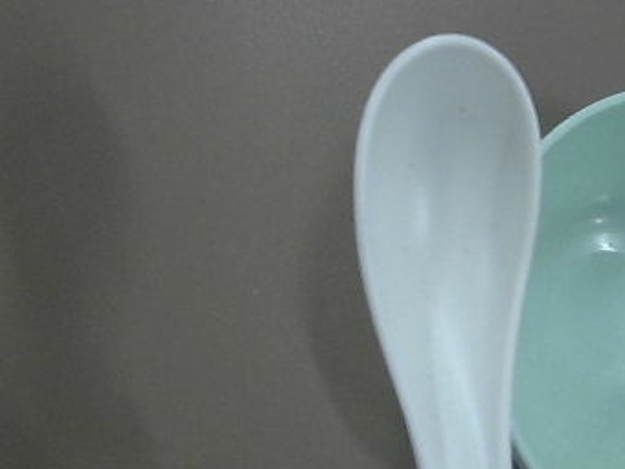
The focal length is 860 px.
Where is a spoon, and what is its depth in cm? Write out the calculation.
Pixel: (445, 155)
Edge pixels: (368, 297), (521, 297)
Size in the image = 521 − 368 = 153 px
Physical size ≈ 2.8 cm
Distance from the camera = focal length × physical size / size in the image = 860 × 2.8 / 153 = 15.7 cm
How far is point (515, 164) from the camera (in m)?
0.175
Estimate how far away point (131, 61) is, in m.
0.269
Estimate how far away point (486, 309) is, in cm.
15.7
